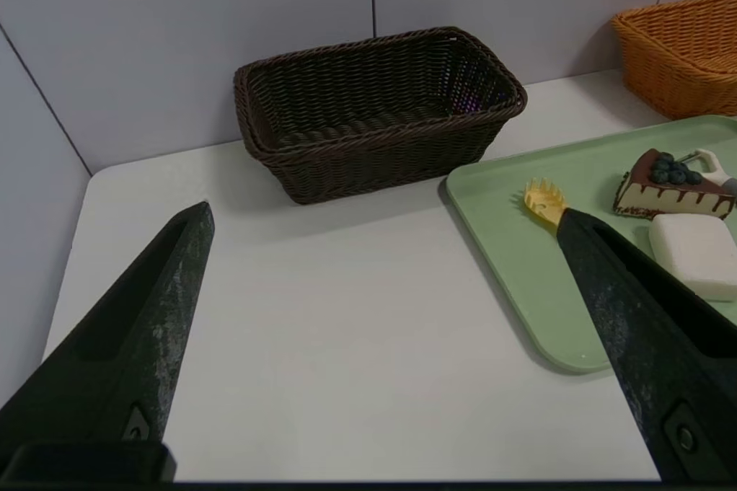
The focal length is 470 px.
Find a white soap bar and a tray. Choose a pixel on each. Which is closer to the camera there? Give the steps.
White soap bar: at (696, 254), depth ≈ 40.3 cm
Tray: at (584, 165), depth ≈ 53.6 cm
Comparison: 40.3 < 53.6
Closer to the camera: white soap bar
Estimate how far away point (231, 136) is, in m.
0.634
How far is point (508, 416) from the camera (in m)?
0.351
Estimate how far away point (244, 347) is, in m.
0.411
